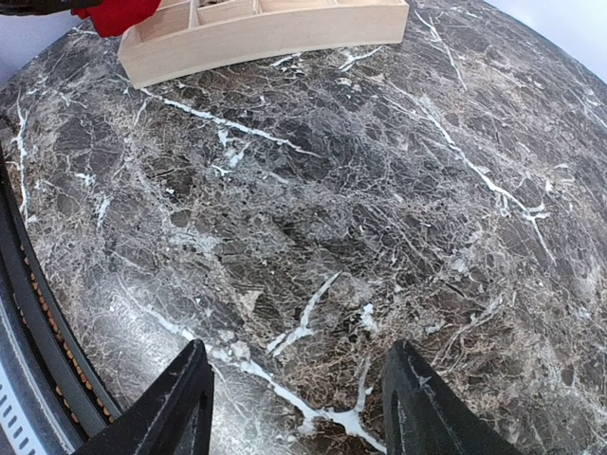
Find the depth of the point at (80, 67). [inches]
Approximately 13.7 in
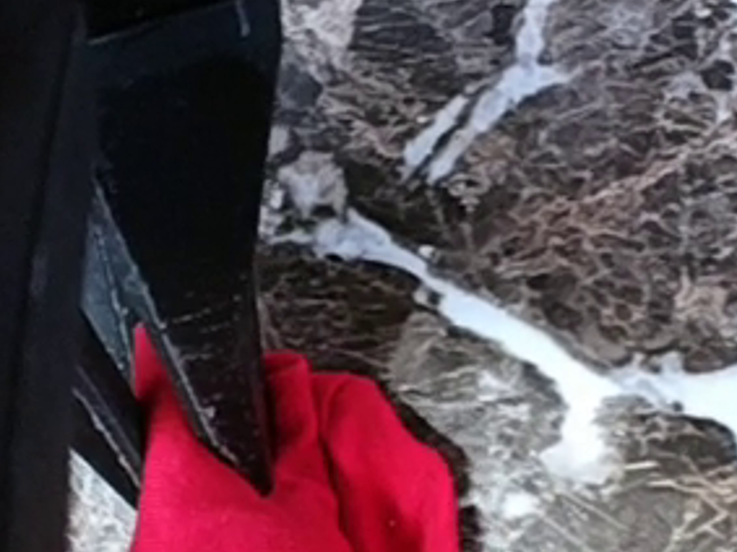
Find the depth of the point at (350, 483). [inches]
Approximately 4.5 in
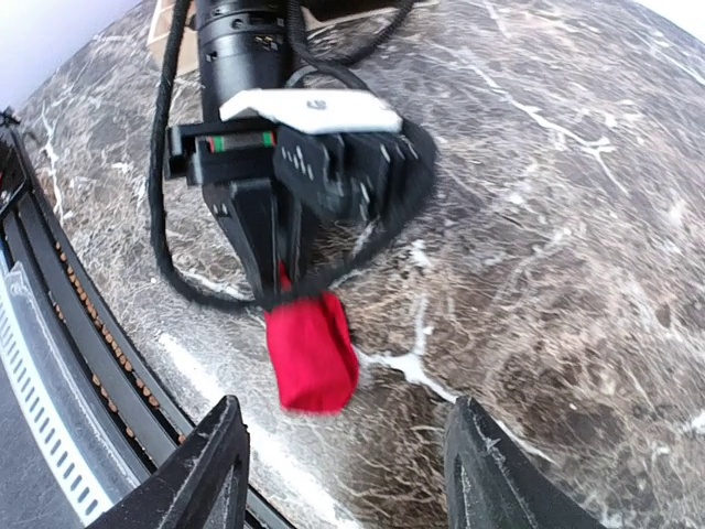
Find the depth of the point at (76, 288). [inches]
Approximately 10.4 in
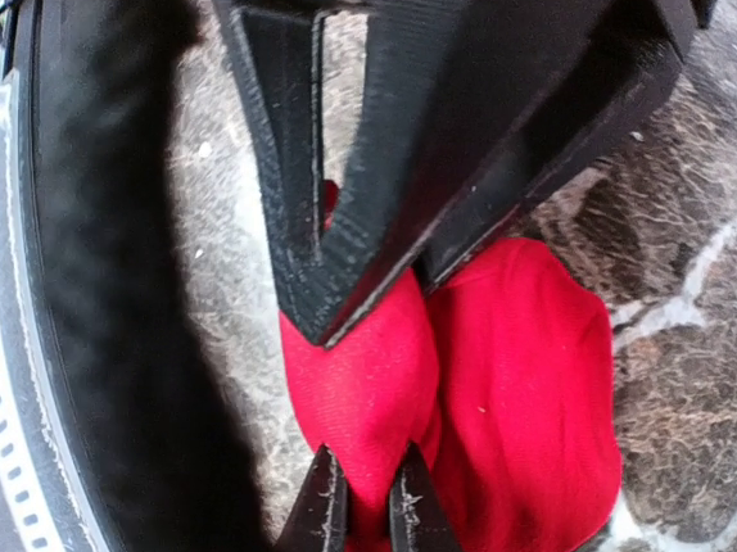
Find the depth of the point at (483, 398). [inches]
Approximately 3.4 in
